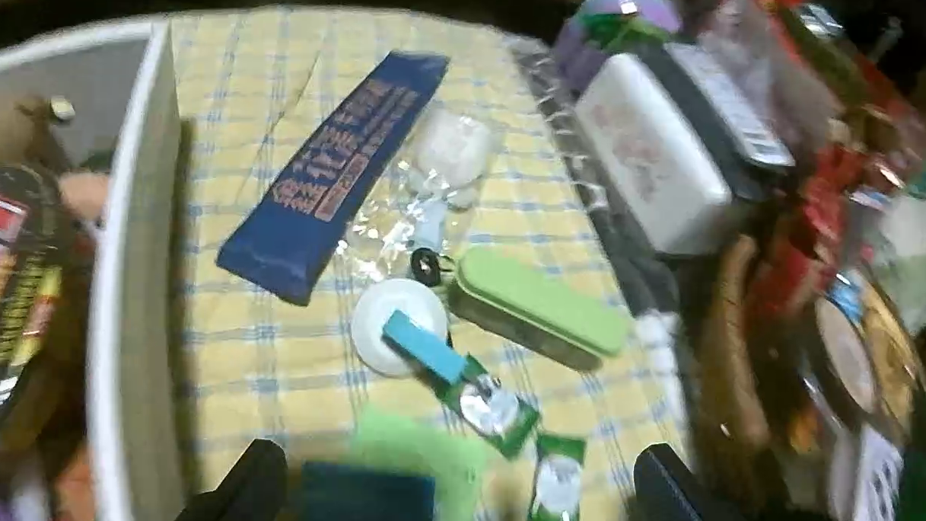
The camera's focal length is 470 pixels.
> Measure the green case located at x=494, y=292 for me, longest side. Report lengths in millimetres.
104 millimetres
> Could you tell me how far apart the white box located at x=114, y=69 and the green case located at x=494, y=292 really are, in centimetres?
26.5 centimetres
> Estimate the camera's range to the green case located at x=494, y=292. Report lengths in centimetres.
25.1 centimetres
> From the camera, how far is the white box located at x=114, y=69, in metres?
0.191 metres
